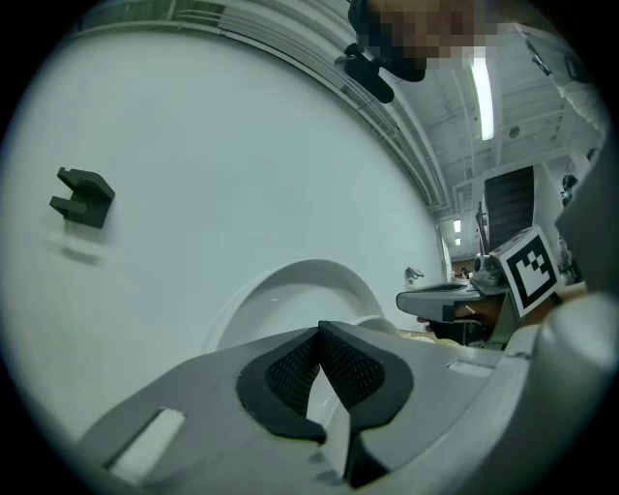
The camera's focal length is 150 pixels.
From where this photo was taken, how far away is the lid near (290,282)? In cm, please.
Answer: About 19.6 cm from the camera.
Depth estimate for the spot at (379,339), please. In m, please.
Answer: 0.072 m.
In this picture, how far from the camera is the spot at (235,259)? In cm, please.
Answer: The spot at (235,259) sits about 34.6 cm away.
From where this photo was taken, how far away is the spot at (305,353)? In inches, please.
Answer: I'd say 3.2 in.
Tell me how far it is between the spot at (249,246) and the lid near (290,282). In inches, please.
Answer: Straight line: 9.3 in.
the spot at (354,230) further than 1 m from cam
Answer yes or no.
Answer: No
